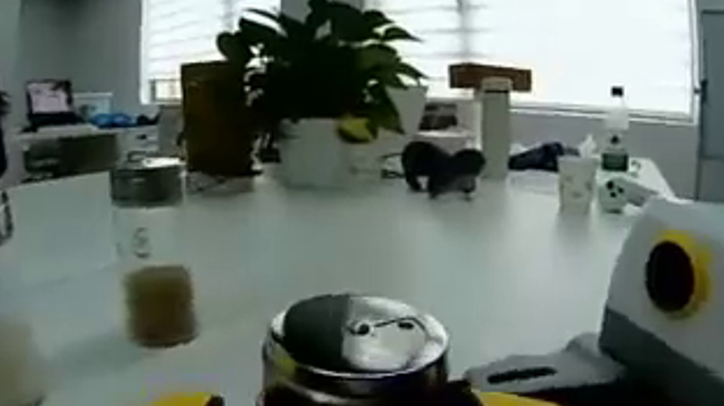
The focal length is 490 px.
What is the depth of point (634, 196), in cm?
69.7
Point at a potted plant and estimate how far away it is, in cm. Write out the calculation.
Location: (323, 70)
Opposite edges: (251, 117), (401, 55)
Span in pixels = √((401 - 251)² + (117 - 55)²) = 162 px
Real span ≈ 30.0 cm
Depth = focal length · real span / span in pixels = 490 · 30.0 / 162 = 90.7 cm
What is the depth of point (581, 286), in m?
0.418
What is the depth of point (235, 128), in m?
0.992
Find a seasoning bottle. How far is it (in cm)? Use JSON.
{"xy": [142, 182], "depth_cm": 28.6}
